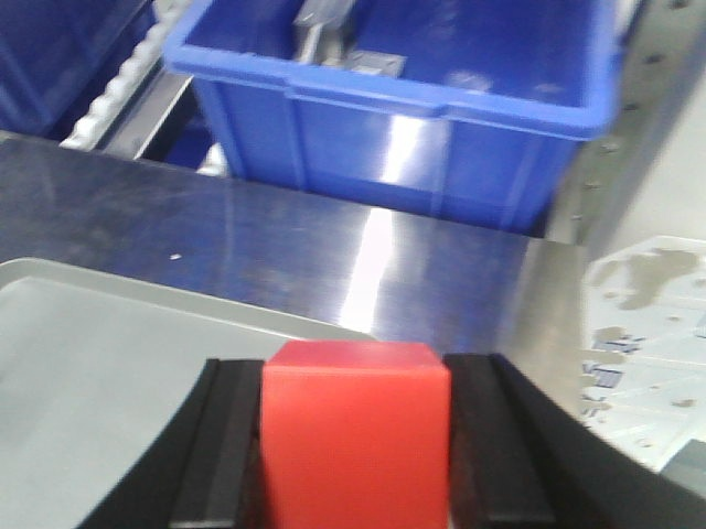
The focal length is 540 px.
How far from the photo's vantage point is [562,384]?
0.40 m

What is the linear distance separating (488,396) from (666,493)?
0.03m

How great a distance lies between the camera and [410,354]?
10.9 centimetres

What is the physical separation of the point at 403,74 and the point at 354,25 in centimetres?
9.1

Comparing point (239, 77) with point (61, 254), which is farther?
point (61, 254)

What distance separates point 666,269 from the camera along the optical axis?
75.9 centimetres

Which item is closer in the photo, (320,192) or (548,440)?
(548,440)

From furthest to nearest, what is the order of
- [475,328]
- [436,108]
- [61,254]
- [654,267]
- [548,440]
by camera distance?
[654,267] > [61,254] > [475,328] > [436,108] > [548,440]

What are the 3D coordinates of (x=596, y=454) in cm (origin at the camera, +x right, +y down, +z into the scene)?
(3.4, 2.9, 7.8)

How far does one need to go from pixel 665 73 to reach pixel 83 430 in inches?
21.94

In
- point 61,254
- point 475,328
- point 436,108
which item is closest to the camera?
point 436,108

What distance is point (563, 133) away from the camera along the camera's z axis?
15.44 inches

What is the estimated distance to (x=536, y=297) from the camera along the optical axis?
1.488 feet

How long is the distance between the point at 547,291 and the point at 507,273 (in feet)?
0.11

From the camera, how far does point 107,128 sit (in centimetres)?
63.7

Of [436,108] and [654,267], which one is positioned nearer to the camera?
[436,108]

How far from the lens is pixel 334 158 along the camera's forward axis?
0.50m

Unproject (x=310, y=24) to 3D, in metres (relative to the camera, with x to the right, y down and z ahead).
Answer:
(-0.053, -0.262, 0.656)

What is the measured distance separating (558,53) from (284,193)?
330 mm

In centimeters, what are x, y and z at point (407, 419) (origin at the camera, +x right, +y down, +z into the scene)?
(0.9, 3.0, 9.5)

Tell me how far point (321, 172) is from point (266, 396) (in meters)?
0.44

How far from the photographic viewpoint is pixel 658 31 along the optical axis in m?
0.48

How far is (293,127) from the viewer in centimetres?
47.7
